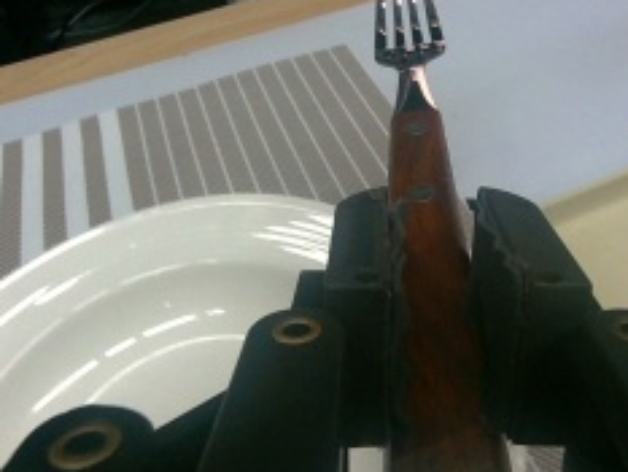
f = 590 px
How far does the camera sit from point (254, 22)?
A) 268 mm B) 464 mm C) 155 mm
B)
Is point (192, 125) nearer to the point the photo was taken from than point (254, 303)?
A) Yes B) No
B)
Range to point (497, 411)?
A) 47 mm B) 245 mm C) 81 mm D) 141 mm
C)
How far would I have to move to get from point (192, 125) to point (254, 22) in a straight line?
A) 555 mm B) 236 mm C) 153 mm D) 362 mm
C)
